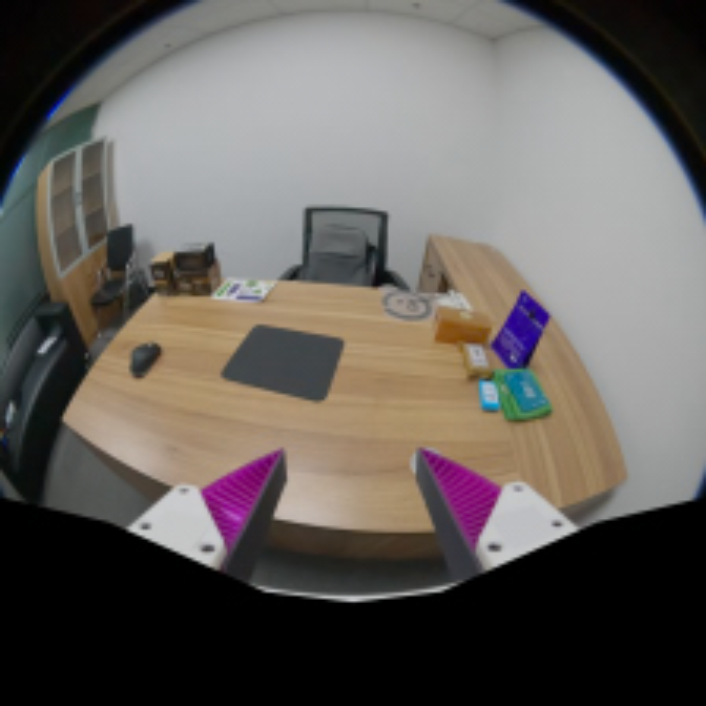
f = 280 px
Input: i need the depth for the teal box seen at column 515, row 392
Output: 0.571 m
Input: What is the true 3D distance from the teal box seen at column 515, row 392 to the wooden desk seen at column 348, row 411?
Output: 0.397 m
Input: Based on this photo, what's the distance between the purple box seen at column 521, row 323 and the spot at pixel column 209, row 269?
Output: 0.952 m
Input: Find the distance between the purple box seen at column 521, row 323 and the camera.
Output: 0.637 m
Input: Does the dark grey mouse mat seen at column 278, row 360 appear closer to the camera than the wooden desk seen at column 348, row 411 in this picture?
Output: no
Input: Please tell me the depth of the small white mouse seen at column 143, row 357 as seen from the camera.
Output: 0.552 m
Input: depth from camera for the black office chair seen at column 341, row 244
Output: 1.214 m
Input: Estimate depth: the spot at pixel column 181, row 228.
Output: 1.817 m
